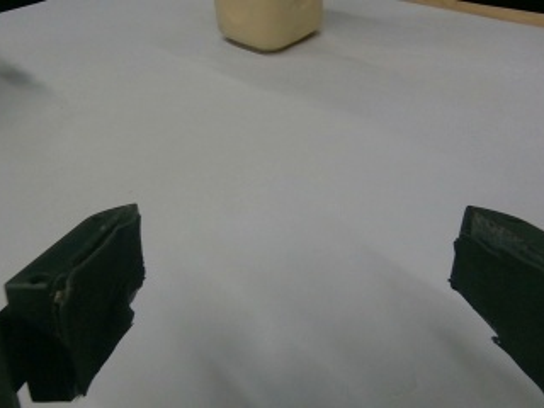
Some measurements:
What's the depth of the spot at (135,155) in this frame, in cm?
Approximately 23.8 cm.

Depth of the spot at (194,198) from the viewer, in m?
Approximately 0.206 m.

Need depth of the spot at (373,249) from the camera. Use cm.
Approximately 17.4 cm.

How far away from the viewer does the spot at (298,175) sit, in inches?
Approximately 8.4 in.

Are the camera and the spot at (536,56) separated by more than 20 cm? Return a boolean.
True

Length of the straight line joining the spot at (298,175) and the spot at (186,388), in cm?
Approximately 12.5 cm.

